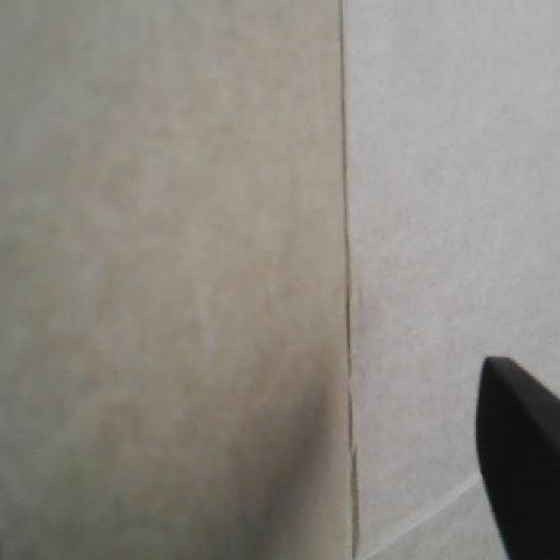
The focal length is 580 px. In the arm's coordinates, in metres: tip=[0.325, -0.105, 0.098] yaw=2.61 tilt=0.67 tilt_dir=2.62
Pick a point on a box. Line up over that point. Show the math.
Box: at (210, 233)
Spot straight below the gripper: (276, 348)
Error right in the picture ≈ -0.013 m
Error up in the picture ≈ 0.032 m
Picture right, in the arm's axes = (cos(yaw), sin(yaw)) = (cos(2.61), sin(2.61)) = (-0.862, 0.507)
Picture up, in the arm's axes = (-sin(yaw), cos(yaw)) = (-0.507, -0.862)
Move = error right × picture right + error up × picture up = -0.013 × (-0.862, 0.507) + 0.032 × (-0.507, -0.862) = (-0.005, -0.034) m
Target = tip + move = (0.325, -0.105) + (-0.005, -0.034) = (0.320, -0.139) m
Length of the move = √((-0.005)² + (-0.034)²) = 0.034 m
Lined up to begin with (within 0.02 m)? 0.034 ≥ 0.02, so no
